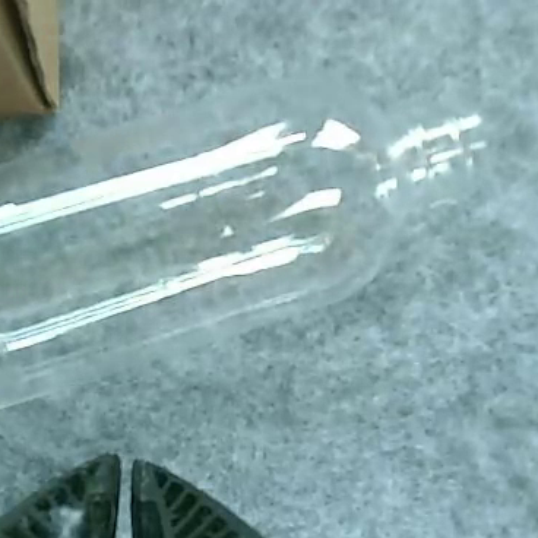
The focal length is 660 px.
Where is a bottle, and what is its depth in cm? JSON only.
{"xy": [2, 284], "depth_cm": 14.3}
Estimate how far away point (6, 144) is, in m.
0.147
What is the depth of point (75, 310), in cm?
14.1
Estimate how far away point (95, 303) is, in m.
0.141
